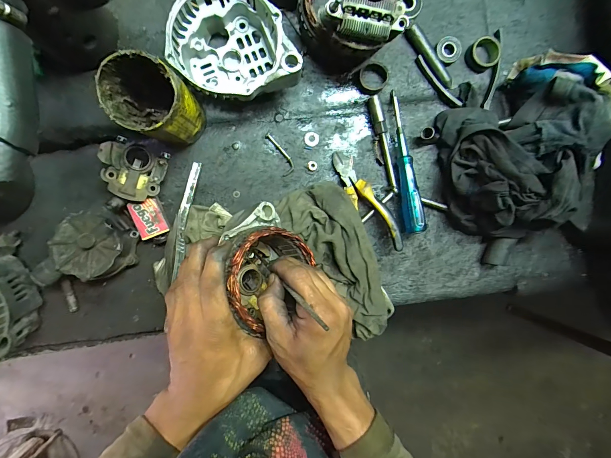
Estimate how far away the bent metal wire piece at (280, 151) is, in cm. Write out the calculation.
Edges: (268, 133), (288, 175)
Real size ≈ 6.4 cm
Size in pixels = sqrt((288 - 268)^2 + (175 - 133)^2) = 47 px
Focal length ≈ 300 px
Depth = focal length * real size / size in pixels = 300 * 6.4 / 47 = 40.9 cm
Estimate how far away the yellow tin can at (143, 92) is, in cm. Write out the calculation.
Edges: (94, 76), (205, 118)
Real size ≈ 13.6 cm
Size in pixels = sqrt((205 - 94)^2 + (118 - 76)^2) = 119 px
Depth = focal length * real size / size in pixels = 300 * 13.6 / 119 = 34.3 cm
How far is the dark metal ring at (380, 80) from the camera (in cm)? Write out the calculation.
Edges: (373, 62), (373, 95)
Real size ≈ 4.4 cm
Size in pixels = 95 - 62 = 33 px
Depth = focal length * real size / size in pixels = 300 * 4.4 / 33 = 40.0 cm
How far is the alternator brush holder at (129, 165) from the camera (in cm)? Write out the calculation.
Edges: (97, 154), (164, 179)
Real size ≈ 9.2 cm
Size in pixels = sqrt((164 - 97)^2 + (179 - 154)^2) = 72 px
Depth = focal length * real size / size in pixels = 300 * 9.2 / 72 = 38.3 cm
